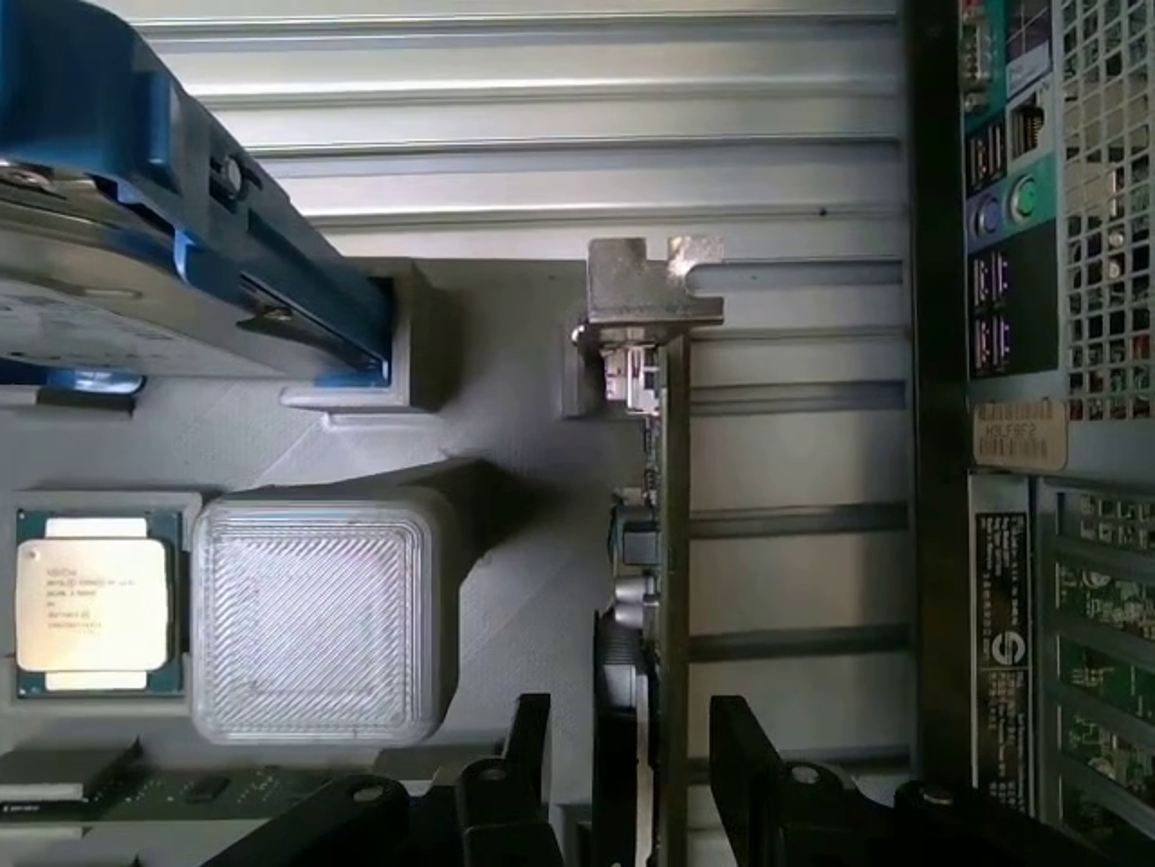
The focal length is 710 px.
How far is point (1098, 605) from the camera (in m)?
0.188
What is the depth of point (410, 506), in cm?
8.0
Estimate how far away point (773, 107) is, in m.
0.227
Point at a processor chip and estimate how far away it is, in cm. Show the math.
Location: (91, 595)
Endpoints: (92, 539), (92, 672)
Span in pixels = 672 − 539 = 133 px
Actual span ≈ 3.7 cm
Distance from the camera = focal length × actual span ÷ span in pixels = 710 × 3.7 ÷ 133 = 19.8 cm
